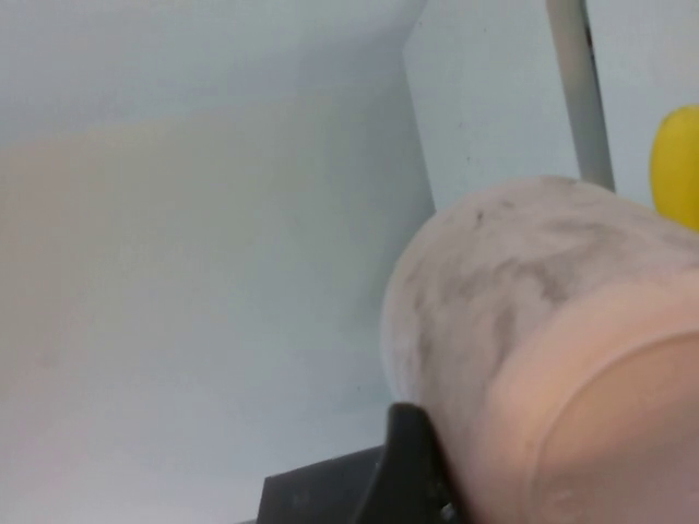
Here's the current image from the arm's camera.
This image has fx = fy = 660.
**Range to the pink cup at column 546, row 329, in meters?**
About 0.099 meters

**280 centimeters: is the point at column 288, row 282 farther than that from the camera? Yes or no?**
No

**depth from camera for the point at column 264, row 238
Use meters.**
About 1.341 meters

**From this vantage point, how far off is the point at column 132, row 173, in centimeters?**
About 130.3 centimeters

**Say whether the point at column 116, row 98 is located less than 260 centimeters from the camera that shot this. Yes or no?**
Yes

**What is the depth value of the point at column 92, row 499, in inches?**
About 52.3 inches

